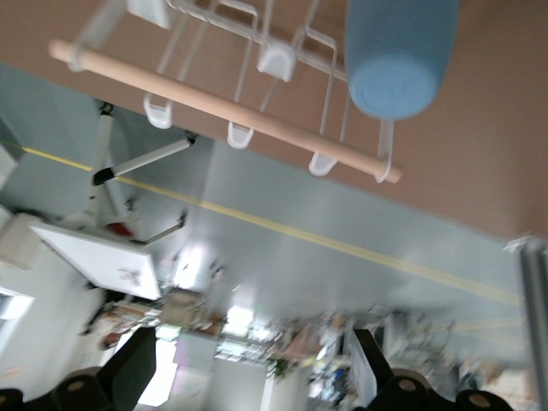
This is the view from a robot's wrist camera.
Question: Any idea how far the surface at (x=57, y=173) is from the surface at (x=198, y=115)? Use m.
Answer: 2.930 metres

Question: The cup at (x=400, y=56) nearer to the lens than the surface at (x=198, y=115)? Reply YES or NO.
Answer: YES

Question: The surface at (x=377, y=14) or the surface at (x=458, y=48), which one's closer?
Answer: The surface at (x=377, y=14)

Question: Which one is deeper in the image, the surface at (x=140, y=73) or the surface at (x=57, y=173)?
Answer: The surface at (x=57, y=173)

Question: Judging by depth only, is the surface at (x=231, y=223) nearer to the viewer than the surface at (x=139, y=262)? Reply YES or NO.
Answer: NO

Question: Measure how far the cup at (x=400, y=56) and the surface at (x=458, y=48) are from each other. Use m.
Answer: 0.194 metres

